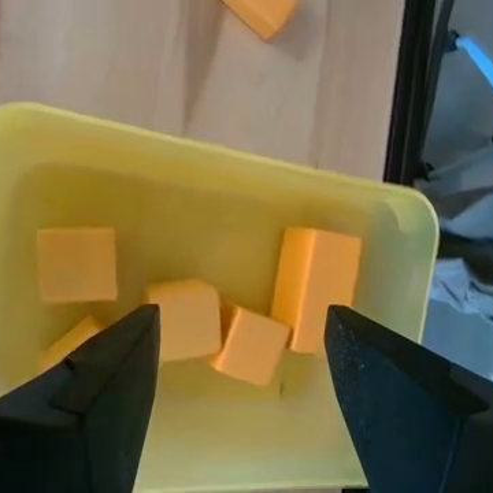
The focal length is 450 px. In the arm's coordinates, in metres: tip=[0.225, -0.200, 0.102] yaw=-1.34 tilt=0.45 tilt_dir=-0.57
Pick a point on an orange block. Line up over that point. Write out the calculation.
Orange block: pixel (186, 299)
Where the gripper would land: (153, 280)
Offset right in the image ≈ 0.010 m
Offset up in the image ≈ -0.006 m
Image right, in the arm's axes = (cos(yaw), sin(yaw)) = (cos(-1.34), sin(-1.34)) = (0.229, -0.973)
Image up, in the arm's axes = (-sin(yaw), cos(yaw)) = (0.973, 0.229)
Move = offset right × image right + offset up × image up = 0.010 × (0.229, -0.973) + (-0.006) × (0.973, 0.229) = (-0.004, -0.011) m
Target = tip + move = (0.225, -0.200) + (-0.004, -0.011) = (0.221, -0.211) m
Length of the move = √((-0.004)² + (-0.011)²) = 0.012 m
Lined up to begin with (within 0.02 m)? 0.012 < 0.02, so yes
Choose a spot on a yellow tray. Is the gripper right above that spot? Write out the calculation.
Yellow tray: pixel (199, 203)
Where the gripper would land: (153, 280)
Offset right in the image ≈ 0.024 m
Offset up in the image ≈ 0.038 m
Image right, in the arm's axes = (cos(yaw), sin(yaw)) = (cos(-1.34), sin(-1.34)) = (0.229, -0.973)
Image up, in the arm's axes = (-sin(yaw), cos(yaw)) = (0.973, 0.229)
Move = offset right × image right + offset up × image up = 0.024 × (0.229, -0.973) + 0.038 × (0.973, 0.229) = (0.042, -0.015) m
Target = tip + move = (0.225, -0.200) + (0.042, -0.015) = (0.267, -0.215) m
Length of the move = √(0.042² + (-0.015)²) = 0.045 m
Lined up (within 0.02 m)? 0.045 ≥ 0.02, so no
